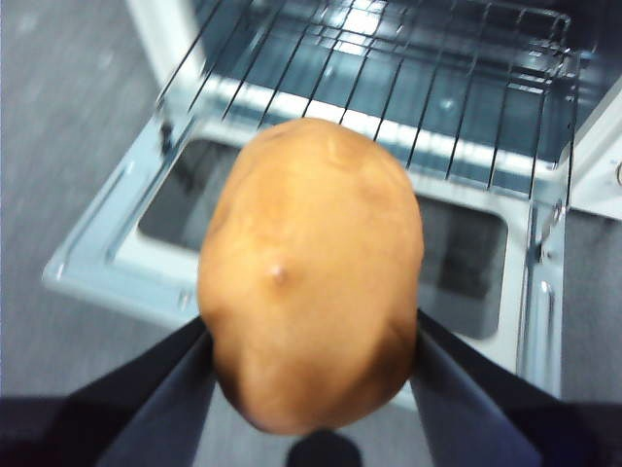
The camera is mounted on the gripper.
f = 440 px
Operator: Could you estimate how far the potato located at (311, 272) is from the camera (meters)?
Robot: About 0.091 m
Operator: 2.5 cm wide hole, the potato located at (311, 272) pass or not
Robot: No
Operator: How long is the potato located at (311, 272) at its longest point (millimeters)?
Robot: About 76 mm
